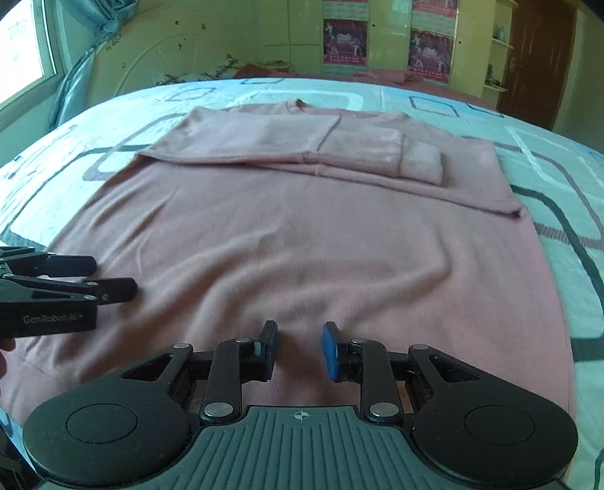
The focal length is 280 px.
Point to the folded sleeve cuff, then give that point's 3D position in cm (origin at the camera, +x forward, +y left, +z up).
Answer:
(421, 163), at (27.1, -12.8, 10.4)

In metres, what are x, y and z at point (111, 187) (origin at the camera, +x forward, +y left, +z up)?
(0.281, 0.235, 0.090)

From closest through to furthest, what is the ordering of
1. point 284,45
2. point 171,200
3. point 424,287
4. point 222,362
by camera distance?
1. point 222,362
2. point 424,287
3. point 171,200
4. point 284,45

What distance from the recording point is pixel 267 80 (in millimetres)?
598

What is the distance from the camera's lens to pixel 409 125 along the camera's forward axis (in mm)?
376

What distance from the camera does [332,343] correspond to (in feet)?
0.34

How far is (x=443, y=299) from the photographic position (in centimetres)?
17.2

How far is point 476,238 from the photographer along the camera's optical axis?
0.696ft

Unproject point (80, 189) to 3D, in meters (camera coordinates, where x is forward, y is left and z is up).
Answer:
(0.297, 0.313, 0.101)

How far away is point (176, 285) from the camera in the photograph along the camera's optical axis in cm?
17.7

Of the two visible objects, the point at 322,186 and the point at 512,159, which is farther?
the point at 512,159

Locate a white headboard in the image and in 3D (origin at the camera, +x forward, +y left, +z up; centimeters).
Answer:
(158, 63), at (106.2, 75.1, 103.0)

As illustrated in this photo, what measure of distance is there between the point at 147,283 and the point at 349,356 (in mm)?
159

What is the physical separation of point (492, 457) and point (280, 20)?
2.83 meters

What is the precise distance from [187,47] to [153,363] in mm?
1825

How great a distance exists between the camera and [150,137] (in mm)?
393

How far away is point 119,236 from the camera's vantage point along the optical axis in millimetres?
223

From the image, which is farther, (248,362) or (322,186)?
(322,186)

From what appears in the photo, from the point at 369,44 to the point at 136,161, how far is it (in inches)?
95.76
